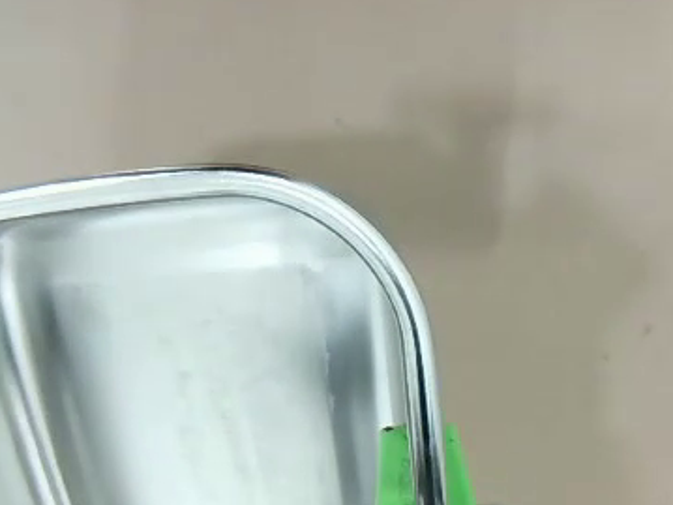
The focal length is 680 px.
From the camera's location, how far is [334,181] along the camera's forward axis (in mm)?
355

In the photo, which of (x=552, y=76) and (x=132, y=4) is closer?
(x=552, y=76)

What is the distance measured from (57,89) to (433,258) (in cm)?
24.3

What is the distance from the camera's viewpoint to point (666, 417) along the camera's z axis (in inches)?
13.18

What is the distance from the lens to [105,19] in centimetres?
37.0

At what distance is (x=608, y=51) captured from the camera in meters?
0.322

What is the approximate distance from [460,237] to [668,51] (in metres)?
0.149

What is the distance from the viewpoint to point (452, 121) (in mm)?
341

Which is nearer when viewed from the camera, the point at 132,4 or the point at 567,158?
the point at 567,158

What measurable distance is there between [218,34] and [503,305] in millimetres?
212

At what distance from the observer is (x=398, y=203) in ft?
1.150

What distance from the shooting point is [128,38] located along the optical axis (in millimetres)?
369

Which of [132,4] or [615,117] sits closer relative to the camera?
[615,117]

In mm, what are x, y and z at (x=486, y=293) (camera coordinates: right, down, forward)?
(77, 21, 347)

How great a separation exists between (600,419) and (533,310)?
7.2cm

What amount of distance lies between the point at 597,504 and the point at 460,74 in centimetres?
24.8

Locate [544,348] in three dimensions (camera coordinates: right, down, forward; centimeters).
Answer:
(10.9, 5.0, 34.4)

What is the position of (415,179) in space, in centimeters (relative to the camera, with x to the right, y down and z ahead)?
(4.0, -3.8, 34.8)

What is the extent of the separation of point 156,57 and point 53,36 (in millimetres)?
75

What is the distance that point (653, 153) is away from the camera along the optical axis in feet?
1.061

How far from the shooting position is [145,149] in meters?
0.373
